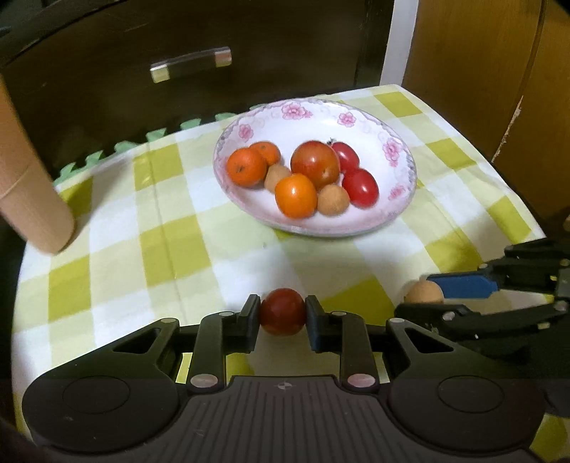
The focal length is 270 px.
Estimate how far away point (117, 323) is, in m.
0.169
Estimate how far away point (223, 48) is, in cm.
23.9
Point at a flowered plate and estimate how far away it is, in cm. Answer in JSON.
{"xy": [289, 123], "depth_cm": 27.8}
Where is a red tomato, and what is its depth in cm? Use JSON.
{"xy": [361, 187], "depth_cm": 20.8}
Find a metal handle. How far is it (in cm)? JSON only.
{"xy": [191, 63], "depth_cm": 23.3}
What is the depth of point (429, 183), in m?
0.255
